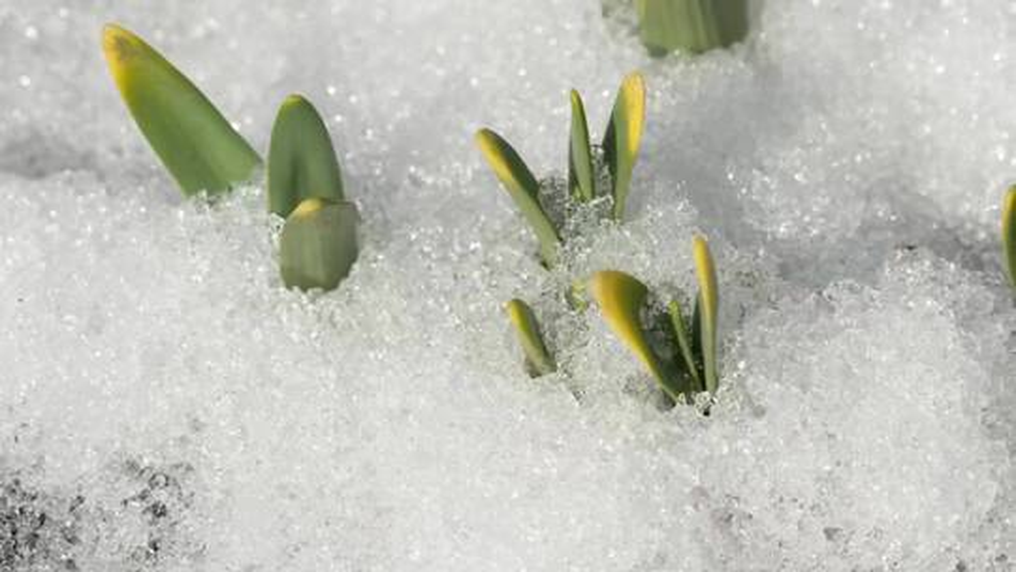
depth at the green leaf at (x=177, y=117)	50.3 cm
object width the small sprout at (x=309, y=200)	1.7 cm
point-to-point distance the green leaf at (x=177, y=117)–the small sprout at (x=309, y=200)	4.7 cm
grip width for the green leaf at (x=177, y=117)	1.7 cm
